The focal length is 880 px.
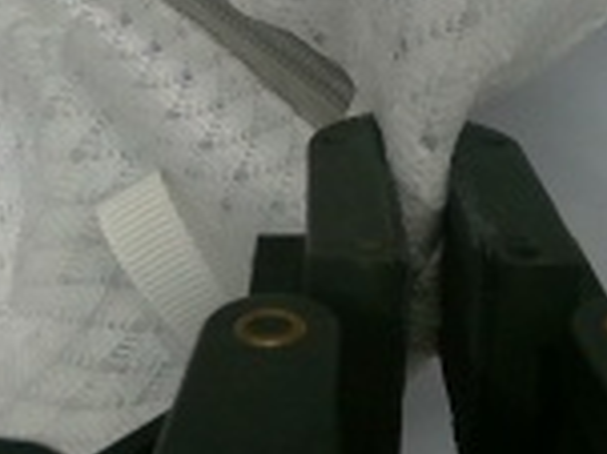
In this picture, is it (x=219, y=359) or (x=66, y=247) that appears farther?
(x=66, y=247)

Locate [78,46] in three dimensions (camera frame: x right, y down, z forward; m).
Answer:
(-0.034, -0.028, 0.131)

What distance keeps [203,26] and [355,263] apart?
6.9cm

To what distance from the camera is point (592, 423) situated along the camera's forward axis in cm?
6.5

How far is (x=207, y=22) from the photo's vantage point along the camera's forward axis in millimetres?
132

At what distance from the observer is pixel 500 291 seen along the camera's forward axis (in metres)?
0.074

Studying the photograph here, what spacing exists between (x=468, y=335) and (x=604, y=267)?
67 mm

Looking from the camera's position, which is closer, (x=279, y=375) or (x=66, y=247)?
(x=279, y=375)

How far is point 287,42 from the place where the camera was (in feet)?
0.425

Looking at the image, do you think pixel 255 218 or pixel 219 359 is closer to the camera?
pixel 219 359

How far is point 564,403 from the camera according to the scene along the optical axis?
72 millimetres

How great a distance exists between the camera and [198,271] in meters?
0.120

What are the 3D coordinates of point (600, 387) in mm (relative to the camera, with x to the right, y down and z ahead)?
(22, 12, 64)

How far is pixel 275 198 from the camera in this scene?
12.1cm

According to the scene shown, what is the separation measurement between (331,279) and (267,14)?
6.1 centimetres

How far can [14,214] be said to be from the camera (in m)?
0.134

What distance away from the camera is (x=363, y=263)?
7.5 centimetres

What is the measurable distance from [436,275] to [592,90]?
0.062 meters

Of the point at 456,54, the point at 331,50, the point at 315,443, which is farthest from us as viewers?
the point at 331,50

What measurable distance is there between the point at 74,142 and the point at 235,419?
0.078 meters

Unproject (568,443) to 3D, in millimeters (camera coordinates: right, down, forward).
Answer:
(22, 18, 73)

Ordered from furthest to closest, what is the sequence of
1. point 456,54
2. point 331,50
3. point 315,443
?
point 331,50
point 456,54
point 315,443

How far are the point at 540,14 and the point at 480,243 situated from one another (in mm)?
34
